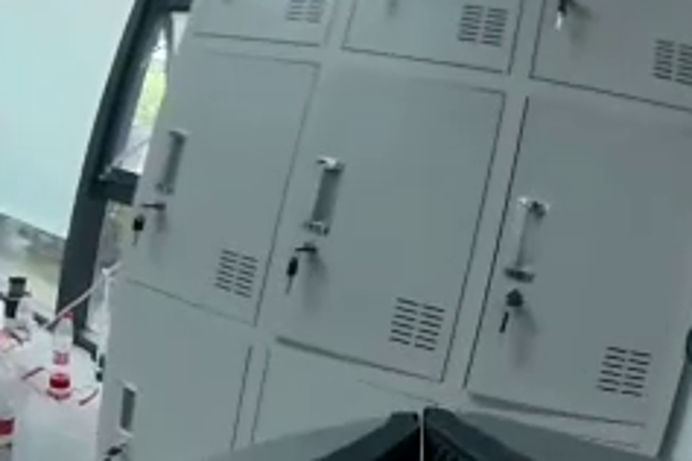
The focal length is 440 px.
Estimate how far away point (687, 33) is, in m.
0.572
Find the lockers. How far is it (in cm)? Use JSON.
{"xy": [421, 182], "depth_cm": 61.5}
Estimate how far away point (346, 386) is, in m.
0.600
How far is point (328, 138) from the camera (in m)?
0.647
